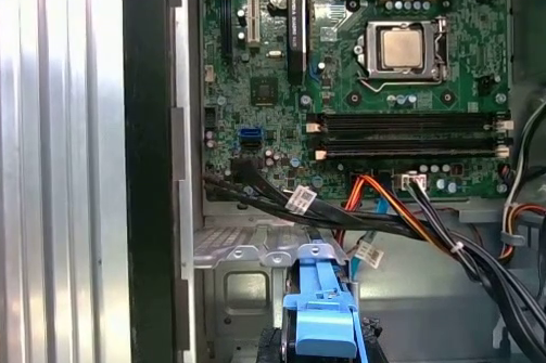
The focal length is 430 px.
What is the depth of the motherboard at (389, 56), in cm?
34.5
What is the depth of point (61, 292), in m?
0.357
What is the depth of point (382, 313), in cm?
36.2
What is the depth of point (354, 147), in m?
0.330
